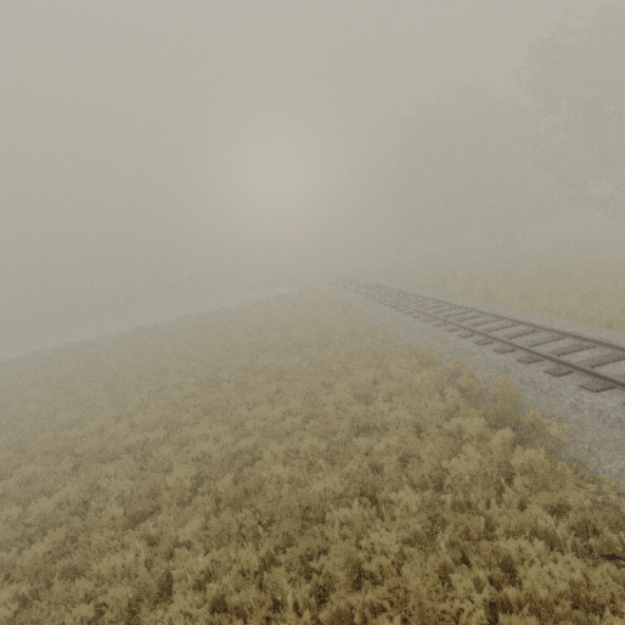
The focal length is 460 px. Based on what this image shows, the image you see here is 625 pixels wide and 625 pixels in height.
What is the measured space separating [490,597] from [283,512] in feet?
12.9

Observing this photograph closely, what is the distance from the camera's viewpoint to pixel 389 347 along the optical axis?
1780 cm

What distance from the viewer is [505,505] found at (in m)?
7.43

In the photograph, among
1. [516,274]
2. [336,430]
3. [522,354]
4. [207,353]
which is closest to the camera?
[336,430]

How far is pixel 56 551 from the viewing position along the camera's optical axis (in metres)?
8.93

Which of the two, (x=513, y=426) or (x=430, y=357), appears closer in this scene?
(x=513, y=426)

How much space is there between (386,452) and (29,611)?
6.47 metres

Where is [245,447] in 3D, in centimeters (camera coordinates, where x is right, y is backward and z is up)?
(-158, -1140, -321)

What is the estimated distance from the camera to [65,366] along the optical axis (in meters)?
28.5

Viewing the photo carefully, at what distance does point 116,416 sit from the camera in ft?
52.8

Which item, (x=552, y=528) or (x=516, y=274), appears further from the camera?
(x=516, y=274)

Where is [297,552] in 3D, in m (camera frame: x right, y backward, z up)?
(-0.20, -6.89, -3.40)

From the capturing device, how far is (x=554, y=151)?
34.1 meters

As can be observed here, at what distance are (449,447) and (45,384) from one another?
2352 cm

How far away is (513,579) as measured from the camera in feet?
20.5

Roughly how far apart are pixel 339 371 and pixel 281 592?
377 inches

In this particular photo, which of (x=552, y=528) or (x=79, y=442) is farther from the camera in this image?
(x=79, y=442)

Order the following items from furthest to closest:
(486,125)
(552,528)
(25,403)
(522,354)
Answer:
1. (486,125)
2. (25,403)
3. (522,354)
4. (552,528)

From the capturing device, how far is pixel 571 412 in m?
9.19
